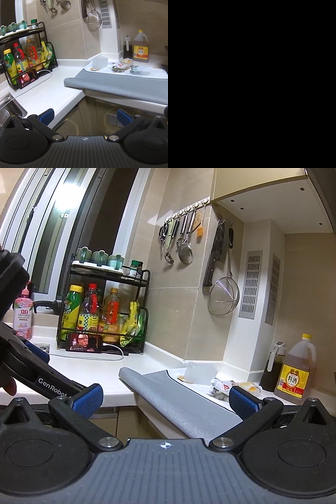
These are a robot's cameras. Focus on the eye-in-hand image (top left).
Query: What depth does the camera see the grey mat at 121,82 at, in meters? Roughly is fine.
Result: Around 0.41 m.
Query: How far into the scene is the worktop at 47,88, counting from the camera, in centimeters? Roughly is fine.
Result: Roughly 48 cm.
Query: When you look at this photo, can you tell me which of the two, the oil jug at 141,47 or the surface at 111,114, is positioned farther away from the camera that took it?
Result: It would be the oil jug at 141,47.
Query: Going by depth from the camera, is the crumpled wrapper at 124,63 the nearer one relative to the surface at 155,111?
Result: No.
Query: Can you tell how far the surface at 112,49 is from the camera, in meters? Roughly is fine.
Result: Maybe 0.71 m.
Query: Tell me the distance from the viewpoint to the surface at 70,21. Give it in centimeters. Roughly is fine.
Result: Around 54 cm.
